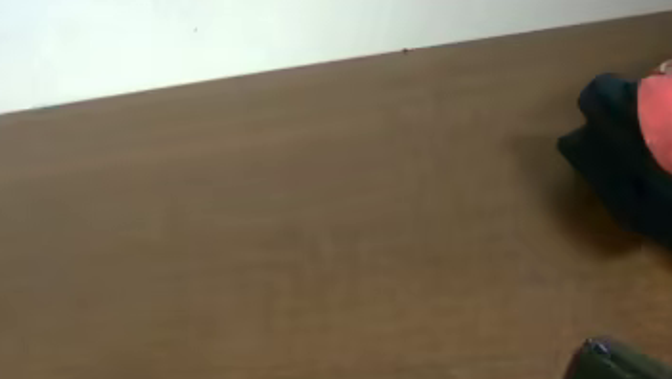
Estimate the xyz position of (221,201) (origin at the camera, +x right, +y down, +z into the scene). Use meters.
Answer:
(-0.082, 0.009, 0.434)

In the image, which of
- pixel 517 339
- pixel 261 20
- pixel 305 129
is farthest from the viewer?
pixel 261 20

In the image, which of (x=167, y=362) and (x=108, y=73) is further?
(x=108, y=73)

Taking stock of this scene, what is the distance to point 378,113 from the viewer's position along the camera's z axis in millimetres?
517

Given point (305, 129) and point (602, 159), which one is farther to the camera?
point (305, 129)

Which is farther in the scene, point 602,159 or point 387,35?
point 387,35

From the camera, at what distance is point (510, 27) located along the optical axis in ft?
1.997

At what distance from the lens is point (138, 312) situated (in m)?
0.350

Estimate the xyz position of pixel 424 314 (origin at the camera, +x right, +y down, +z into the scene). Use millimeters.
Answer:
(45, 66, 330)

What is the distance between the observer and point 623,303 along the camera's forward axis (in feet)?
1.068

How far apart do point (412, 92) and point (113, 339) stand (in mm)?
327

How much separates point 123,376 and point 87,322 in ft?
0.172

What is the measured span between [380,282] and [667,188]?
0.153m

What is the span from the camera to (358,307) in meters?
0.338

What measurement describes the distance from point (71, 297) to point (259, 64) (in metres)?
0.316

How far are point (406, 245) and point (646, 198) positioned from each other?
13.0 cm

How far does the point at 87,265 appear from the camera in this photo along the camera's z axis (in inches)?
15.33

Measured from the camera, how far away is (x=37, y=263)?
1.299 feet

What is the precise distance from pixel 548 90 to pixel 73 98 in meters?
0.440

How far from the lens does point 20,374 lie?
0.317 m

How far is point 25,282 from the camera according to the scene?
14.97 inches

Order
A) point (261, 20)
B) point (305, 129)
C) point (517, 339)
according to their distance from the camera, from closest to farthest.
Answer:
point (517, 339), point (305, 129), point (261, 20)

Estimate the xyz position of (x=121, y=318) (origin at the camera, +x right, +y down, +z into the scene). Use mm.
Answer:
(-124, 75, 346)
